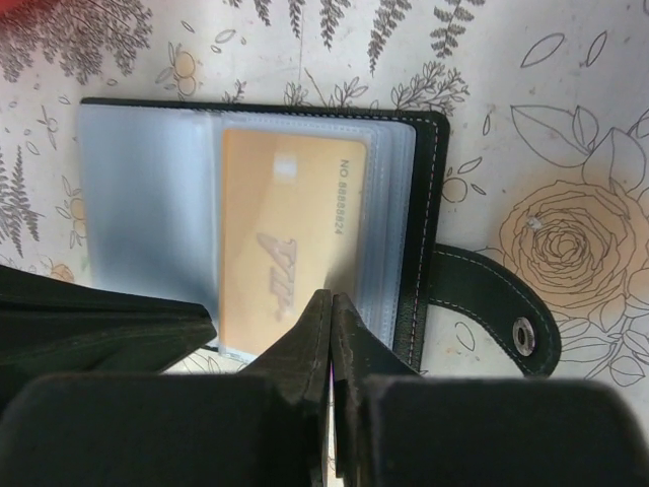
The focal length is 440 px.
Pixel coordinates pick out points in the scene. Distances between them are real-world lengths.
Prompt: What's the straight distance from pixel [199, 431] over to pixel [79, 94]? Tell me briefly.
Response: About 214 millimeters, straight-line.

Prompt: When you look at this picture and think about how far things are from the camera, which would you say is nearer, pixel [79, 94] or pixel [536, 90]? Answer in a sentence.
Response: Pixel [536, 90] is nearer the lens.

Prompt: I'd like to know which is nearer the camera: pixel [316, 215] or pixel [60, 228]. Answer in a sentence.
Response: That would be pixel [316, 215].

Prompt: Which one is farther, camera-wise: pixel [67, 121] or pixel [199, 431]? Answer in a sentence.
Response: It's pixel [67, 121].

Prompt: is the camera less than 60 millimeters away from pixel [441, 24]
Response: No

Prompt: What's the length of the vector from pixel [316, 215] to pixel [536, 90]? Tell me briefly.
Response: Roughly 77 millimeters.

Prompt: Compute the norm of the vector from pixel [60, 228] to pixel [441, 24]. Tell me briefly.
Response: Roughly 204 millimeters.

